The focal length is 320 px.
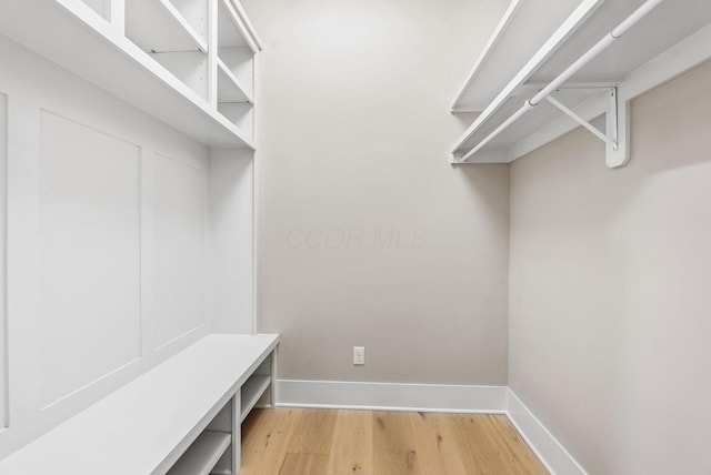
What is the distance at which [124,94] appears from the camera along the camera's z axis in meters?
1.23

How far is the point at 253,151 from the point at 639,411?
2.16m

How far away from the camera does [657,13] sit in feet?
2.55

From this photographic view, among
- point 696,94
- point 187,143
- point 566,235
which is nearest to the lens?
point 696,94

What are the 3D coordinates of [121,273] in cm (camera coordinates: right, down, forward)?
(-95, 15, 130)

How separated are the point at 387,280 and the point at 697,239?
4.65 feet

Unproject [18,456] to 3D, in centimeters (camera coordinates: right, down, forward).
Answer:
(-94, 61, 89)

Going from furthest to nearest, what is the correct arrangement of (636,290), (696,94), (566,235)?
(566,235)
(636,290)
(696,94)

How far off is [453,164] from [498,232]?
0.51m

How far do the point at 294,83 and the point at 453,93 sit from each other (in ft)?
3.32

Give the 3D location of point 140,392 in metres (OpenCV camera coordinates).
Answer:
(-0.86, 0.62, 1.28)

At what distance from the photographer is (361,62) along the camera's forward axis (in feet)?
6.69

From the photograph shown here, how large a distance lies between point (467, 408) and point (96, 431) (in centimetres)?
189

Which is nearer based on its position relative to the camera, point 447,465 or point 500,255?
point 447,465

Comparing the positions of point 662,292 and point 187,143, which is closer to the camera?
point 662,292

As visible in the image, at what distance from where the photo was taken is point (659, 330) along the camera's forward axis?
979 mm

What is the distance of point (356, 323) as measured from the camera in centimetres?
207

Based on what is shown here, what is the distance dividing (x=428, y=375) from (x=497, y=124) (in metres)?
1.54

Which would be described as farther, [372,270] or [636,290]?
[372,270]

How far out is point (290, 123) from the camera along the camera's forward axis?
6.76 feet

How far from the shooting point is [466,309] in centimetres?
204

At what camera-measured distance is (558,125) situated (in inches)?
57.3

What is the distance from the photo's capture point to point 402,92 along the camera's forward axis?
6.64 feet
